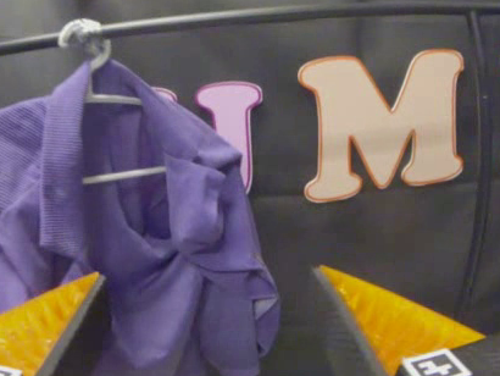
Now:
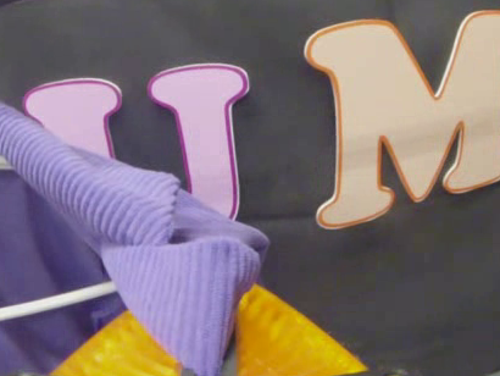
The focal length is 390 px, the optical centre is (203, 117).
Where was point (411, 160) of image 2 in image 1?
[374, 156]
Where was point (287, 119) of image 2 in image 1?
[288, 122]
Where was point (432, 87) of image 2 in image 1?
[389, 104]
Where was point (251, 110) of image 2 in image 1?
[264, 114]
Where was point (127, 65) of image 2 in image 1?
[183, 80]
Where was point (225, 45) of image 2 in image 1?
[246, 69]
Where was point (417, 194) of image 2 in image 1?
[380, 182]
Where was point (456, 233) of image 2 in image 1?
[418, 220]
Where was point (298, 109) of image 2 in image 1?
[296, 115]
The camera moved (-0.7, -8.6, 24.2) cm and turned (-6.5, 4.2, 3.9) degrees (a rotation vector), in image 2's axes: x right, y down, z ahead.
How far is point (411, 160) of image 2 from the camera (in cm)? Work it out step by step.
Same point in image 1: (374, 156)
Lens distortion: too large to triangulate
Estimated depth ≈ 47.4 cm
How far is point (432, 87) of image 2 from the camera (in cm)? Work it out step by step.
Same point in image 1: (389, 104)
Lens distortion: too large to triangulate
Estimated depth ≈ 45.6 cm
